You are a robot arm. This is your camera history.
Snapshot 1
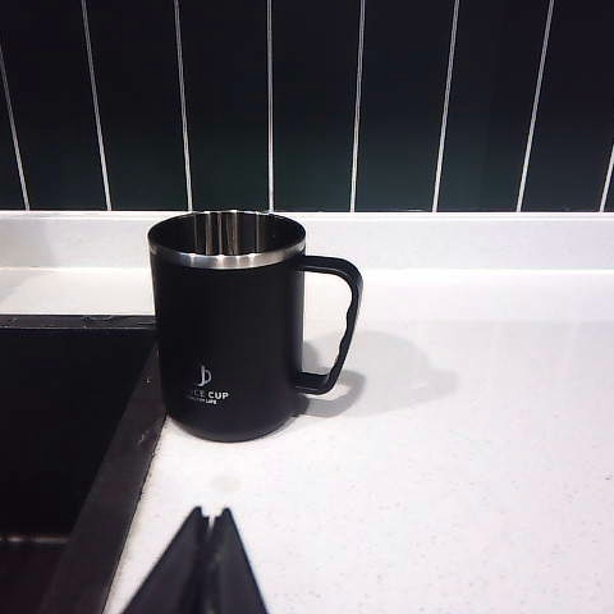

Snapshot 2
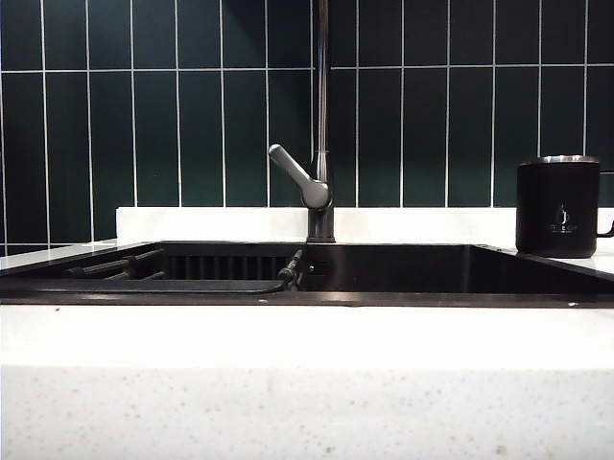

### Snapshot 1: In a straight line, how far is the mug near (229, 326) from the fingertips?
roughly 198 millimetres

